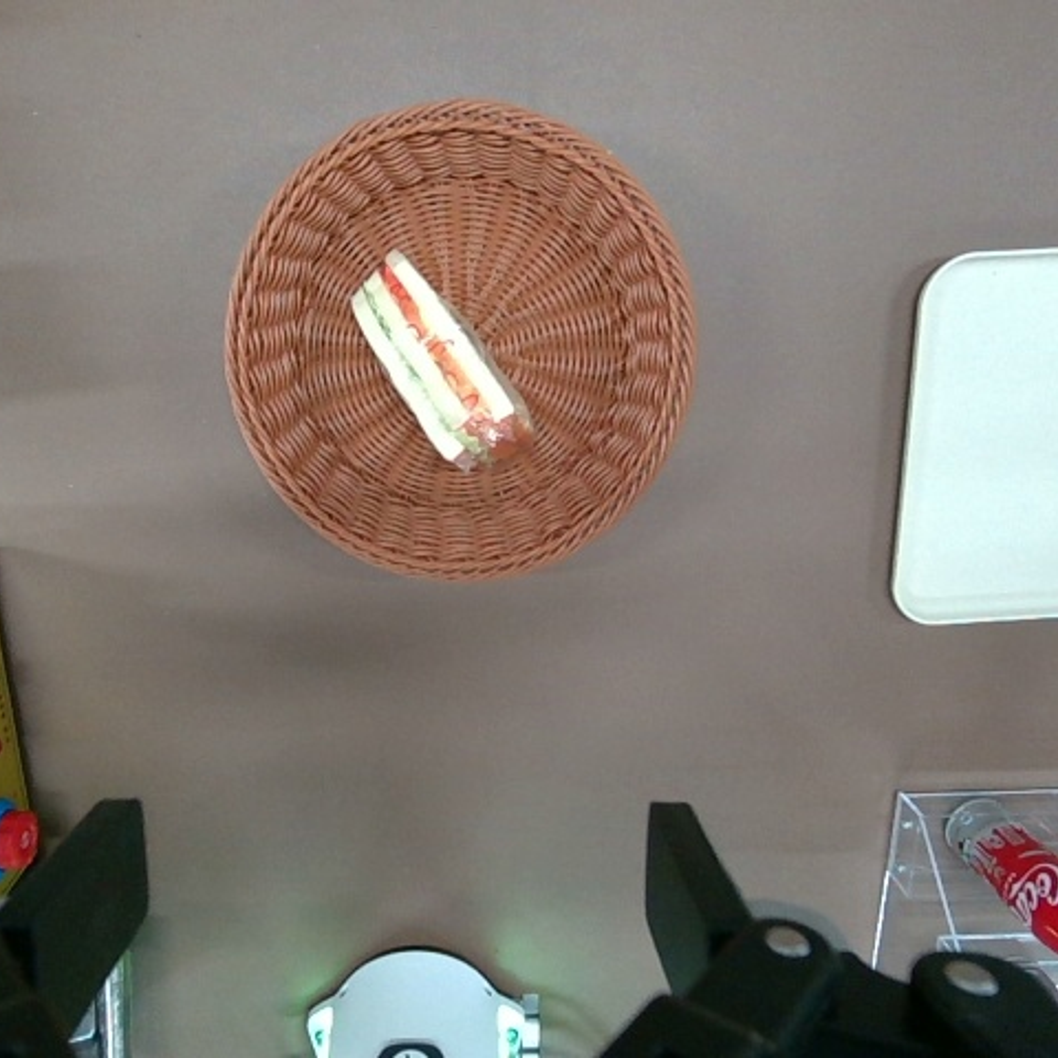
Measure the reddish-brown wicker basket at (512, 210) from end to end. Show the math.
Real size ≈ 29.0 cm
Opposite edges: (460, 102), (460, 578)
Apparent size = 578 − 102 = 476 px
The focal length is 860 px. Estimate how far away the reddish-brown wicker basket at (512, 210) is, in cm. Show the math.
Distance = focal length × real size / apparent size = 860 × 29.0 / 476 = 52.4 cm
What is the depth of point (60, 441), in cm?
60.2
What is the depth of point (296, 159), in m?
0.550
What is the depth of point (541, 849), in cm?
70.2
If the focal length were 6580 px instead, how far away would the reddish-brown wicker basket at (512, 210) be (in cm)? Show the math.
Distance = focal length × real size / apparent size = 6580 × 29.0 / 476 = 400.9 cm
